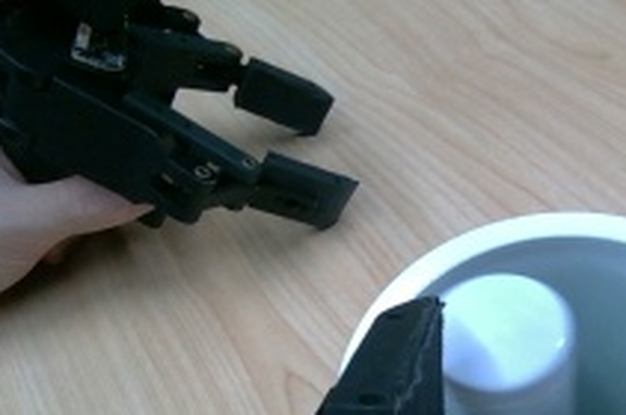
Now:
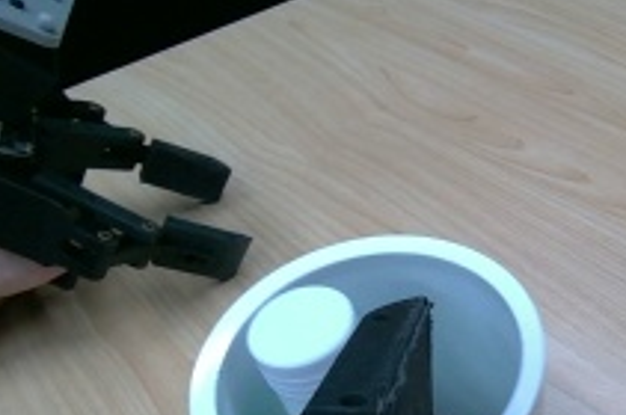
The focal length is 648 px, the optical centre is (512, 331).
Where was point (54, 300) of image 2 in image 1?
[138, 237]
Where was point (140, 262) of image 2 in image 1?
[237, 204]
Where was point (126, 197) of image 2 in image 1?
[217, 123]
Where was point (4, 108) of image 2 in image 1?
[94, 10]
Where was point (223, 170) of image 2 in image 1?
[326, 98]
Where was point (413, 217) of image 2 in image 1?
[539, 170]
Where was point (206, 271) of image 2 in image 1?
[306, 217]
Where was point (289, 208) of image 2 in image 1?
[395, 148]
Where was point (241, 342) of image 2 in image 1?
hidden
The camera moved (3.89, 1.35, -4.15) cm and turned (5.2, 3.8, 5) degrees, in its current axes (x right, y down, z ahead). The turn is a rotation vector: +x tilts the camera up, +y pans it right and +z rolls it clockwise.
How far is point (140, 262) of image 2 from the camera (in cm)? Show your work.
Match in image 1: (237, 204)
Lens distortion: small
Corrected for the turn = (237, 204) rotated by (-5.2, -3.8, -5) degrees = (181, 288)
Parallax in x = 181 - 140 = 41 px
Pixels from centre = 181 - 512 = -331 px
Depth = (focal length * move right - pixels from centre * move ahead) / parallax = (648 * 3.89 - (-331) * (-4.15)) / 41 = (2520.72 - 1373.65) / 41 = 1147.07 / 41 = 28.0 cm
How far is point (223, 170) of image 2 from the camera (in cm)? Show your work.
Match in image 1: (326, 98)
Lens distortion: small
Corrected for the turn = (326, 98) rotated by (-5.2, -3.8, -5) degrees = (267, 177)
Parallax in x = 267 - 223 = 44 px
Pixels from centre = 267 - 512 = -245 px
Depth = (focal length * move right - pixels from centre * move ahead) / parallax = (648 * 3.89 - (-245) * (-4.15)) / 44 = (2520.72 - 1016.75) / 44 = 1503.97 / 44 = 34.2 cm
